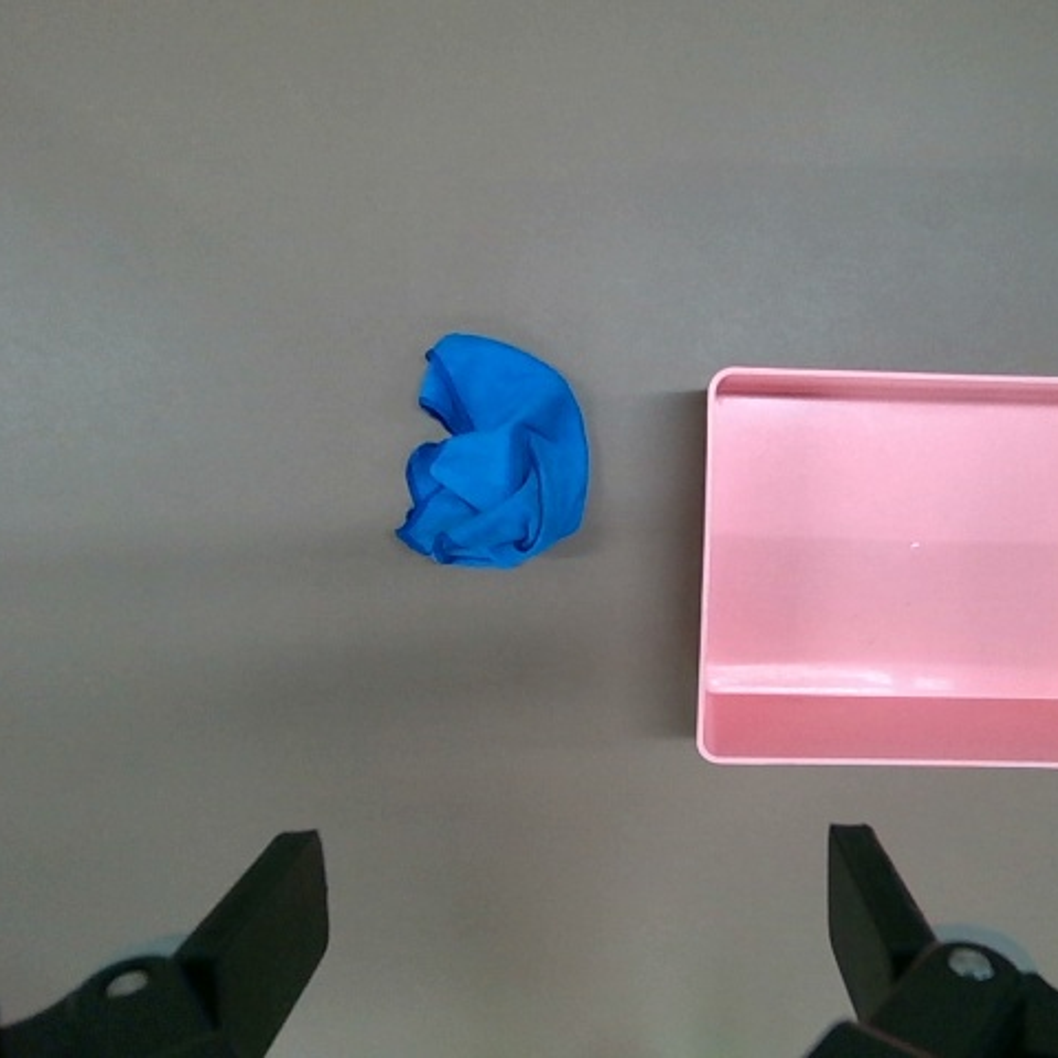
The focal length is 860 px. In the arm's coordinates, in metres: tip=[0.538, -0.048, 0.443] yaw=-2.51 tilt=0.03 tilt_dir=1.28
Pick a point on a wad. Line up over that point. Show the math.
Wad: pixel (497, 481)
Going straight down, the gripper lands at: (625, 532)
Error right in the picture ≈ -0.084 m
Error up in the picture ≈ 0.041 m
Picture right, in the arm's axes = (cos(yaw), sin(yaw)) = (cos(-2.51), sin(-2.51)) = (-0.807, -0.590)
Picture up, in the arm's axes = (-sin(yaw), cos(yaw)) = (0.590, -0.807)
Move = error right · picture right + error up · picture up = -0.084 · (-0.807, -0.590) + 0.041 · (0.590, -0.807) = (0.092, 0.016) m
Goal = tip + move = (0.538, -0.048) + (0.092, 0.016) = (0.630, -0.032) m
Length of the move = √(0.092² + 0.016²) = 0.093 m
Lined up already (within 0.02 m)? 0.093 ≥ 0.02, so no
